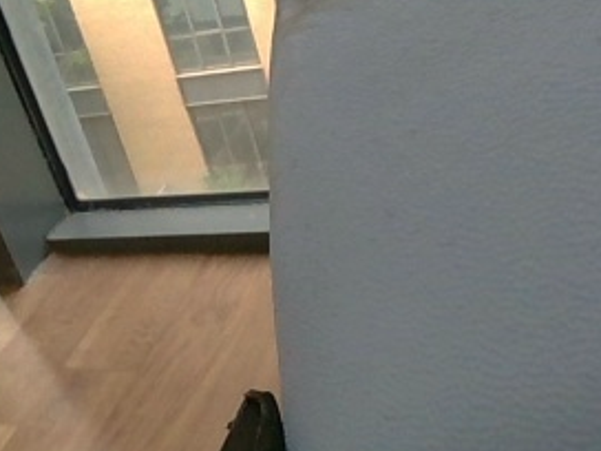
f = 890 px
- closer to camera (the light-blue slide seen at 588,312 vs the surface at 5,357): The light-blue slide seen at 588,312
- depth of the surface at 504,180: 3 inches
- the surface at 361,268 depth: 3 inches
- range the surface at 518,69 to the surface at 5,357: 43 inches
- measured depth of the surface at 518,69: 3 inches
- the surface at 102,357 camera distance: 40 inches
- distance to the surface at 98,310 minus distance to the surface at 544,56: 41 inches
